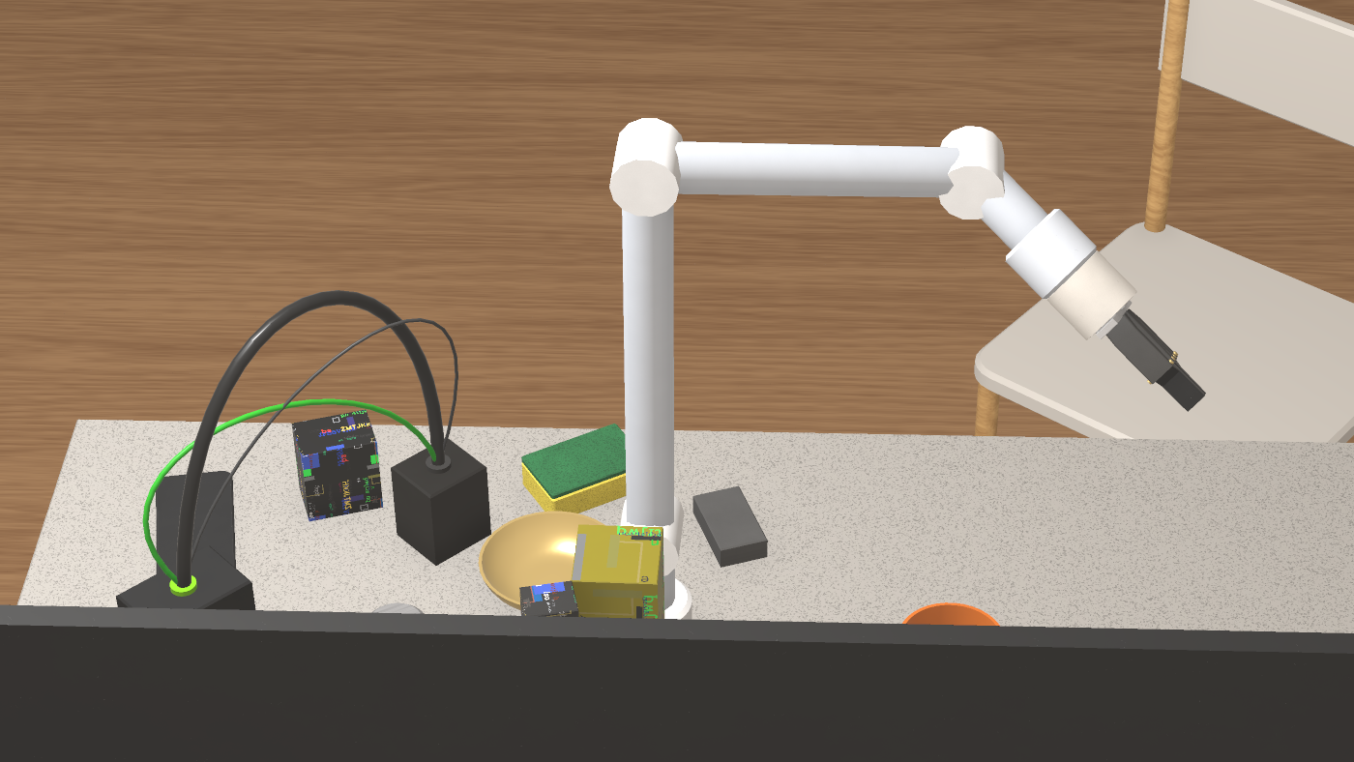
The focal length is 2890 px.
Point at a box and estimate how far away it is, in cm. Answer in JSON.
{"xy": [338, 465], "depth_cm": 269.6}
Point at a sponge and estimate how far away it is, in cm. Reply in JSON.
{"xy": [578, 471], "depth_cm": 272.7}
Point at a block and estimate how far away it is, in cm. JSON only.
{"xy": [730, 526], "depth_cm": 268.1}
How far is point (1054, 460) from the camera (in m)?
2.787
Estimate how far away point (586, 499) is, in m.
2.725
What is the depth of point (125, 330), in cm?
444.6
